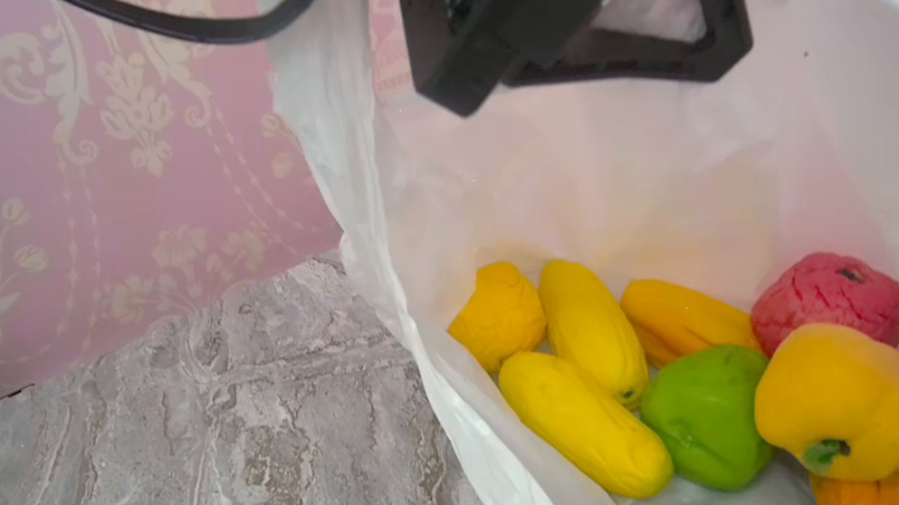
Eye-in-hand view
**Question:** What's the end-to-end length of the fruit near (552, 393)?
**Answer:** 11.5 centimetres.

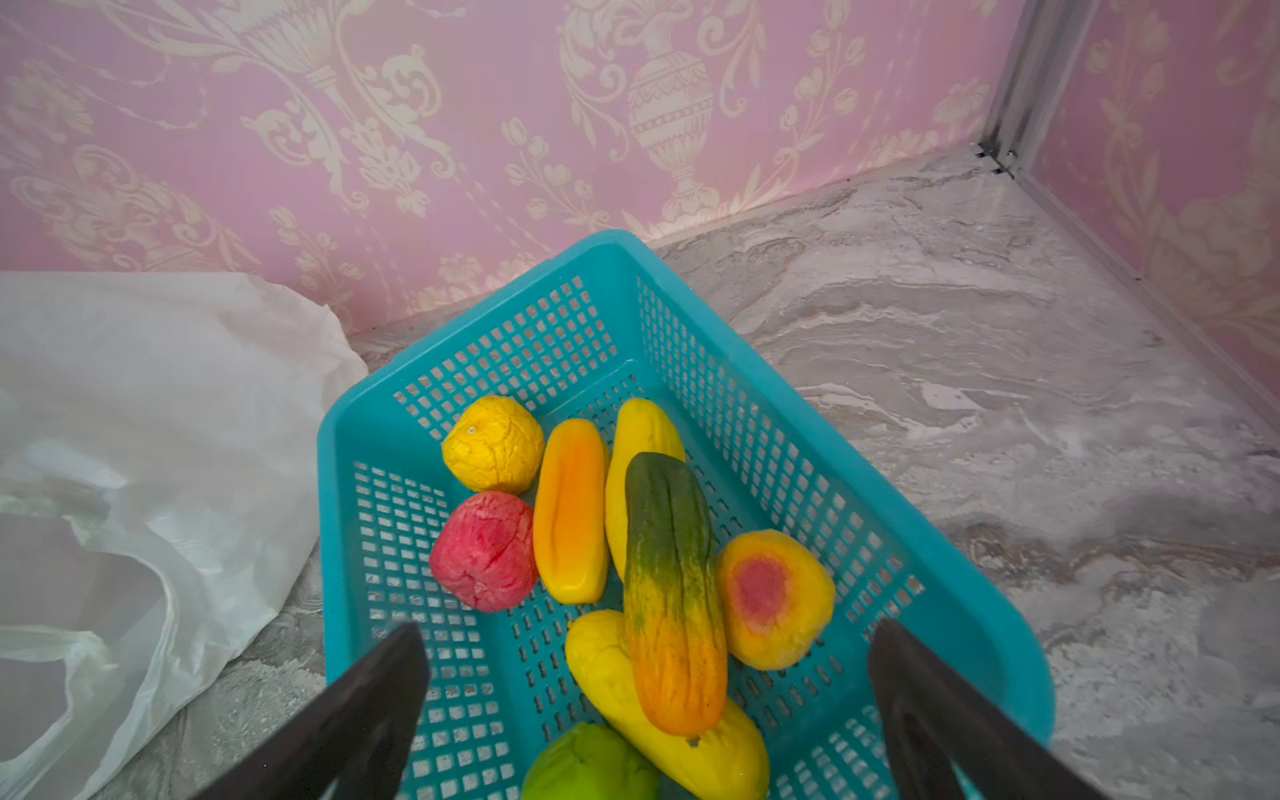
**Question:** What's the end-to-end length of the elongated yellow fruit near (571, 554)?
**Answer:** 12.3 centimetres.

